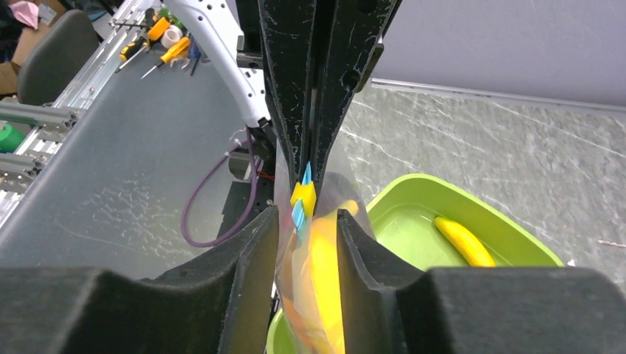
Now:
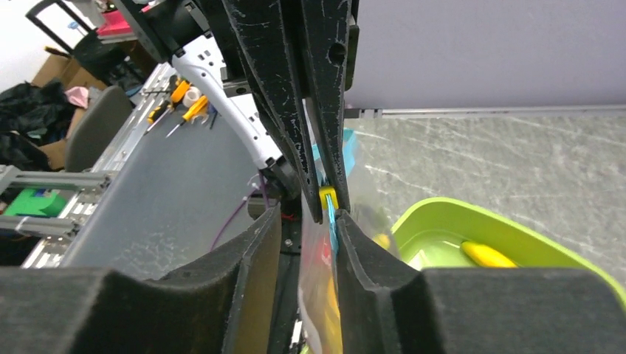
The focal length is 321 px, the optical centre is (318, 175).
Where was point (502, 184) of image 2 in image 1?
[477, 166]
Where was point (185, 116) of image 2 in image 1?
[163, 58]
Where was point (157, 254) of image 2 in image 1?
[131, 203]
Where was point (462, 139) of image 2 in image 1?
[446, 118]
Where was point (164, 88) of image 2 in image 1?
[139, 21]
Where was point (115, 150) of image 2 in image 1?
[81, 86]
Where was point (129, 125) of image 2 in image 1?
[97, 58]
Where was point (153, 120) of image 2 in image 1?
[126, 57]
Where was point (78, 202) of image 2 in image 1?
[38, 139]
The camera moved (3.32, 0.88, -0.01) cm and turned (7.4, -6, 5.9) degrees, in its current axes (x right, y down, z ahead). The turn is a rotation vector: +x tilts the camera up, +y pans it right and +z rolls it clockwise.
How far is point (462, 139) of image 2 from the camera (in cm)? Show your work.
In image 1: (446, 118)
Lens distortion: small
Corrected for the turn = (446, 118) rotated by (-7.4, 6, -5.9) degrees = (479, 143)
Shift in x = 479 − 462 = 17 px
Pixels from centre = 479 − 318 = 161 px
Depth = (focal length × move right − pixels from centre × move ahead) / shift = (321 × 3.32 − 161 × (-0.01)) / 17 = (1065.72 − (-1.61)) / 17 = 1067.33 / 17 = 62.8 cm
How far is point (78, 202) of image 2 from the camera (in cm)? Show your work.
In image 1: (38, 139)
Lens distortion: small
Corrected for the turn = (38, 139) rotated by (-7.4, 6, -5.9) degrees = (93, 207)
Shift in x = 93 − 78 = 15 px
Pixels from centre = 93 − 318 = -225 px
Depth = (focal length × move right − pixels from centre × move ahead) / shift = (321 × 3.32 − (-225) × (-0.01)) / 15 = (1065.72 − 2.25) / 15 = 1063.47 / 15 = 70.9 cm
